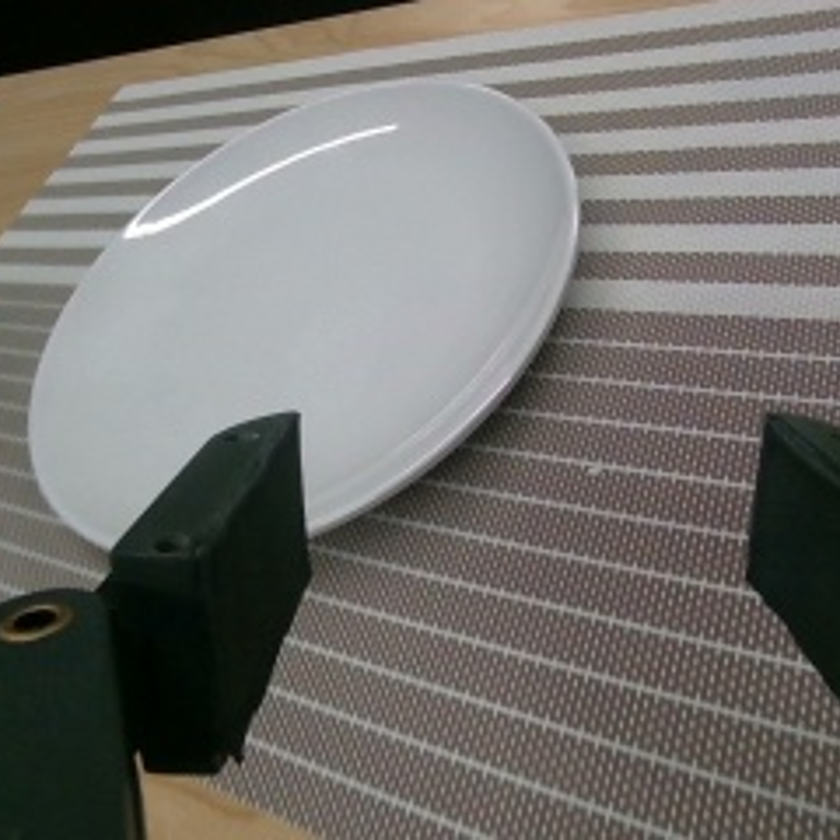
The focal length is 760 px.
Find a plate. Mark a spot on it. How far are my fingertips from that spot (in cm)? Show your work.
Where the fingertips would meet: pixel (527, 464), depth ≈ 11.2 cm
Plate: pixel (330, 281), depth ≈ 26.9 cm
Forward = object depth - fingertip depth = 26.9 - 11.2 = 15.7 cm
Right of the fingertips ≈ -5.7 cm
Down from the fingertips ≈ -5.5 cm
Distance = √(forward² + right² + down²) = √(15.7² + (-5.7)² + (-5.5)²) = 17.6 cm
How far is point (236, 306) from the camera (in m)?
0.28
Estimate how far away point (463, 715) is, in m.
0.17
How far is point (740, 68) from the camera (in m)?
0.26
